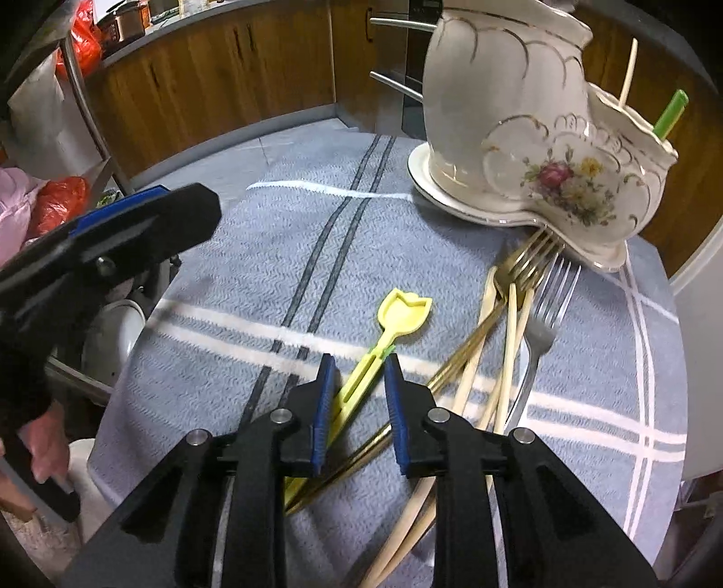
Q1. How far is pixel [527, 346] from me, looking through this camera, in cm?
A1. ~13.3 centimeters

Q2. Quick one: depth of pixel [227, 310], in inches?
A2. ~5.7 inches

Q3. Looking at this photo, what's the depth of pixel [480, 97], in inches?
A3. ~3.7 inches

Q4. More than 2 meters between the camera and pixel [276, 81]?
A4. No

